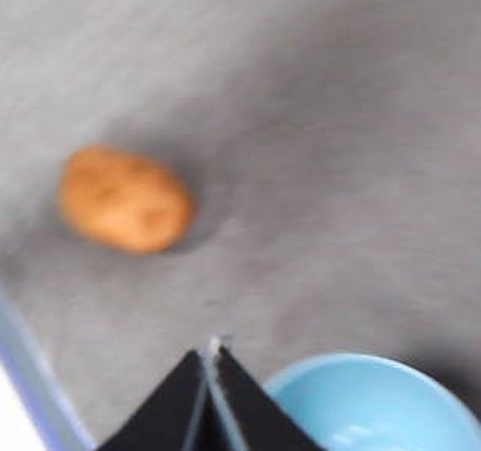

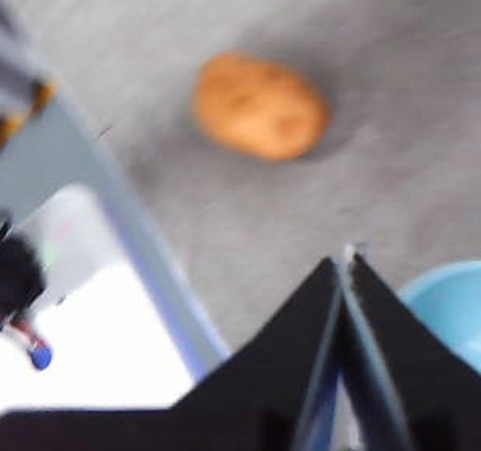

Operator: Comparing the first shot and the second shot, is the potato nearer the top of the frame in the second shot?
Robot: yes
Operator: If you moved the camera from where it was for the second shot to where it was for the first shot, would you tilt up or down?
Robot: up
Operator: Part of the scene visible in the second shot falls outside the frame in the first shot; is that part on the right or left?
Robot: left
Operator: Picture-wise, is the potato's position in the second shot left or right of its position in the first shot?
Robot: right
